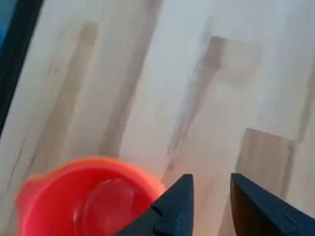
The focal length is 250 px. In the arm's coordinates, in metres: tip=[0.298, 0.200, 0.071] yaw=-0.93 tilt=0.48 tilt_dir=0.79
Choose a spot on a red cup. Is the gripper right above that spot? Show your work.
Red cup: at (88, 206)
Where the gripper would land: (212, 178)
Offset right in the image ≈ -0.091 m
Offset up in the image ≈ -0.020 m
Image right, in the arm's axes = (cos(yaw), sin(yaw)) = (cos(-0.93), sin(-0.93)) = (0.598, -0.802)
Image up, in the arm's axes = (-sin(yaw), cos(yaw)) = (0.802, 0.598)
Move = offset right · image right + offset up · image up = -0.091 · (0.598, -0.802) + (-0.020) · (0.802, 0.598) = (-0.070, 0.061) m
Goal = tip + move = (0.298, 0.200) + (-0.070, 0.061) = (0.228, 0.261) m
Length of the move = √((-0.070)² + 0.061²) = 0.093 m
Lined up (within 0.02 m)? 0.093 ≥ 0.02, so no
